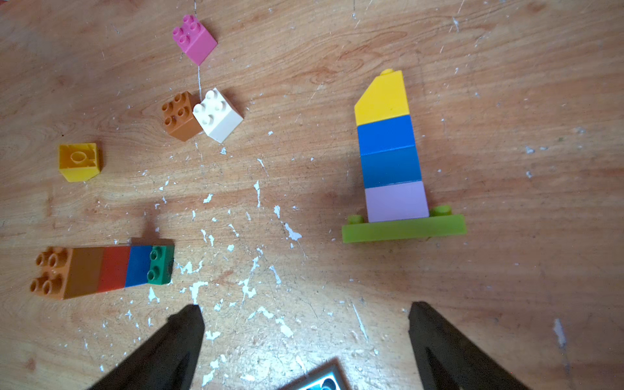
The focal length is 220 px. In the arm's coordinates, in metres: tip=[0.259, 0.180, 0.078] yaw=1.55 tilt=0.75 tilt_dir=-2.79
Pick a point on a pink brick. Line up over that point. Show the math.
Pink brick: pixel (193, 38)
Spot straight below the gripper: (336, 286)
Gap right in the picture ≈ -0.139 m
Gap up in the picture ≈ 0.219 m
Picture right, in the arm's axes = (cos(yaw), sin(yaw)) = (cos(1.55), sin(1.55)) = (0.021, 1.000)
Picture up, in the arm's axes = (-sin(yaw), cos(yaw)) = (-1.000, 0.021)
Move = gap right * picture right + gap up * picture up = -0.139 * (0.021, 1.000) + 0.219 * (-1.000, 0.021) = (-0.222, -0.134) m
New position = tip + move = (0.259, 0.180) + (-0.222, -0.134) = (0.037, 0.046) m
Length of the move = sqrt((-0.222)^2 + (-0.134)^2) = 0.259 m
Lined up already (within 0.02 m)? 0.259 >= 0.02, so no
